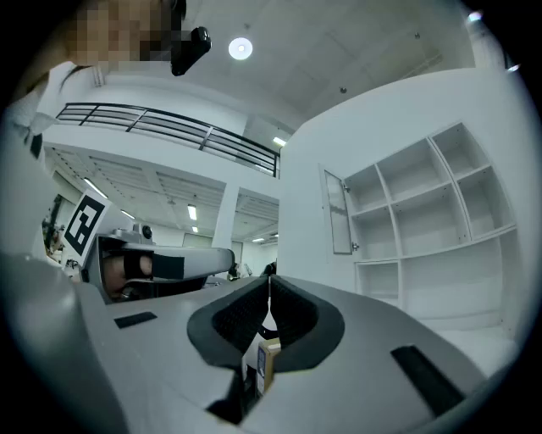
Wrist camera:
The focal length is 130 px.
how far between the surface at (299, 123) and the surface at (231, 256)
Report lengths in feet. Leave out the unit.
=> 14.2
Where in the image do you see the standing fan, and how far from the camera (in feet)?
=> not in the image
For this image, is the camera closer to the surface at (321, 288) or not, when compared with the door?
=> yes
